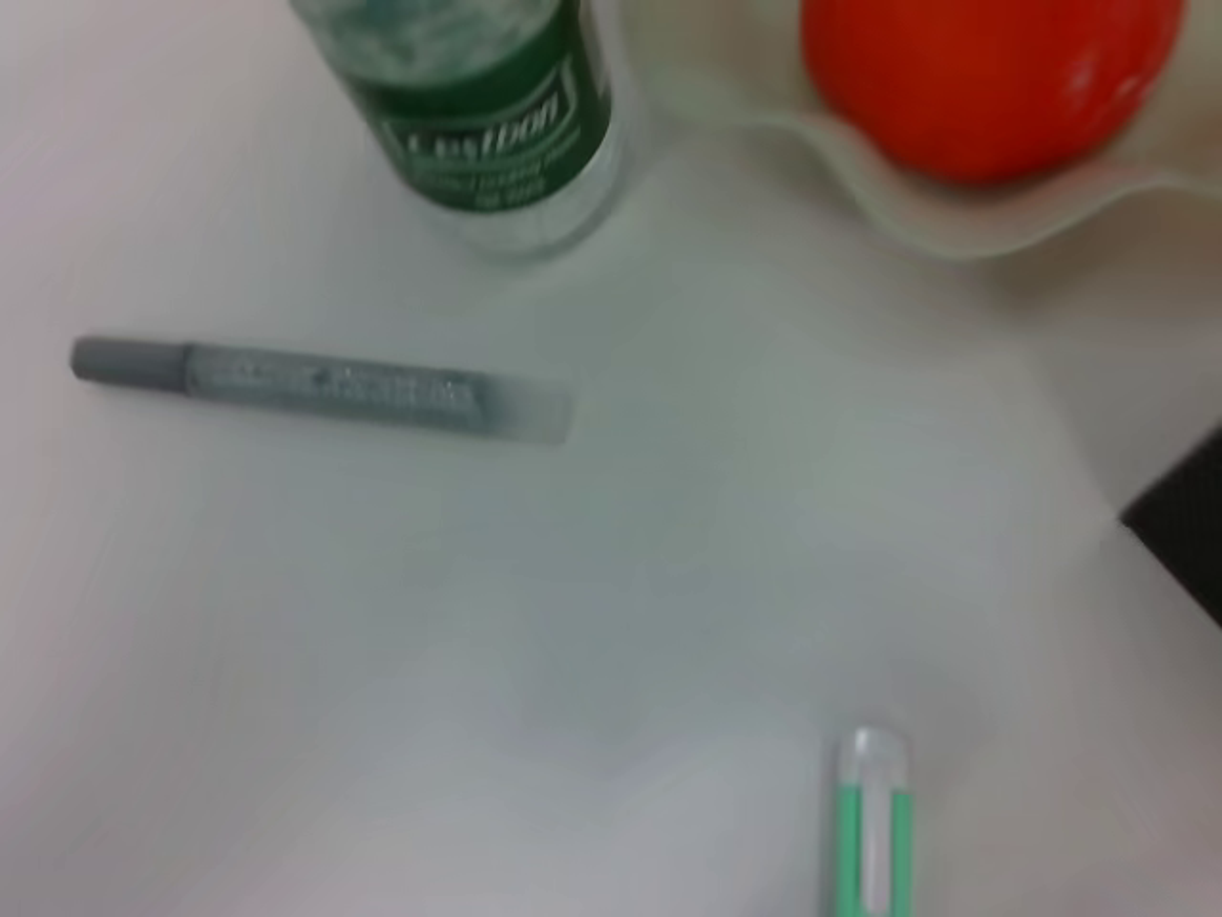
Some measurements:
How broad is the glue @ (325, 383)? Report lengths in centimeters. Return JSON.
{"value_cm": 1.5}
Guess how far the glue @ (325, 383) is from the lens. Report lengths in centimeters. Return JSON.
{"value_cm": 29.4}
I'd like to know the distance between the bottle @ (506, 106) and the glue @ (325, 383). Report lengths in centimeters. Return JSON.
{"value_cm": 9.1}
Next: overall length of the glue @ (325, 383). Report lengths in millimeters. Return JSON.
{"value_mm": 132}
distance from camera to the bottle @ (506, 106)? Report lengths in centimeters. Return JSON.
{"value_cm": 24.3}
